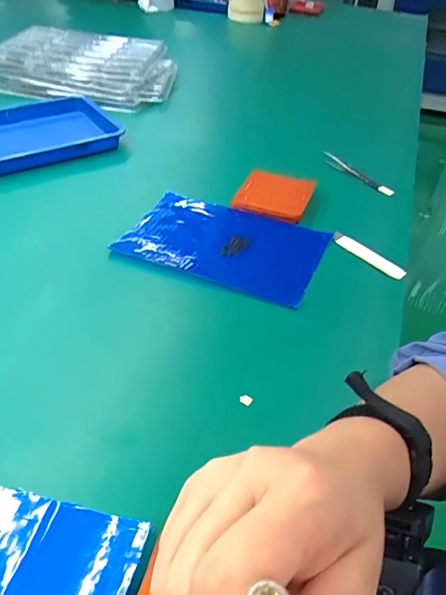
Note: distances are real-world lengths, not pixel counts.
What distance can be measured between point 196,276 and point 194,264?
0.92 inches

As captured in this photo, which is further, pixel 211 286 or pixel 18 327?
pixel 211 286

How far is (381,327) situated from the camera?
1.495 feet

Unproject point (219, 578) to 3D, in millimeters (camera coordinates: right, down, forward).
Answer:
(-1, 72, 105)

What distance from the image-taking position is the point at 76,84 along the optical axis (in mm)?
821

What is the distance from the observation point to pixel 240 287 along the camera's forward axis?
0.467m

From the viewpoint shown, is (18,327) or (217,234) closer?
(18,327)

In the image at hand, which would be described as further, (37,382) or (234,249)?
(234,249)

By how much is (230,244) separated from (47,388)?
265 millimetres

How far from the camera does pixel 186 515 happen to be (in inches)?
5.62

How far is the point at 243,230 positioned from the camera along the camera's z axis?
1.814 feet

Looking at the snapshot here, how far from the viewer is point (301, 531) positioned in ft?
0.382

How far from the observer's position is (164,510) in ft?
0.934

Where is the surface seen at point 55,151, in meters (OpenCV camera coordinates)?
(-0.227, -0.193, 0.662)

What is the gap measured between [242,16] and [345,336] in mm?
1137

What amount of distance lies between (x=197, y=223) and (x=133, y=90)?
38.0cm

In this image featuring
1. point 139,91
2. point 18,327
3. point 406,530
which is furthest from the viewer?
point 139,91

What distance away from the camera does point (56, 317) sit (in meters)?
0.432

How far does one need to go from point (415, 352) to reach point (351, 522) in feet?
0.793

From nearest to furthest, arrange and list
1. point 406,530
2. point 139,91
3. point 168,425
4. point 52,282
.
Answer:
point 406,530 < point 168,425 < point 52,282 < point 139,91

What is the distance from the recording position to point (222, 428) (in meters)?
0.356

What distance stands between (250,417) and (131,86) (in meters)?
0.660

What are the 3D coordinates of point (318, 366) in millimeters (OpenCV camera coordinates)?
(98, 72, 442)
